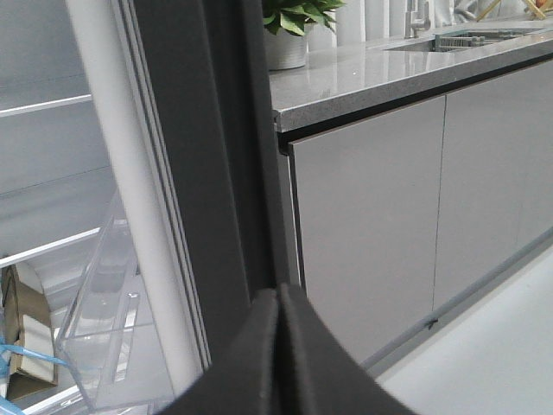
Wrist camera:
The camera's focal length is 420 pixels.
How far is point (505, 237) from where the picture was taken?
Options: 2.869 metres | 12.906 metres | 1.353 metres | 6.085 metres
1.353 metres
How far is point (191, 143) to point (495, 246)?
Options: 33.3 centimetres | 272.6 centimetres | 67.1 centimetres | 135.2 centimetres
135.2 centimetres
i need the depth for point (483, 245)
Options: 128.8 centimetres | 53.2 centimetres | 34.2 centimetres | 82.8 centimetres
128.8 centimetres
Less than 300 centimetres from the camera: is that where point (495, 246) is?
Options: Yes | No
Yes
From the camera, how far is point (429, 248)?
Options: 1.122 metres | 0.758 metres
1.122 metres
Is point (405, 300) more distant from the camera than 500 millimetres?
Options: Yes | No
Yes
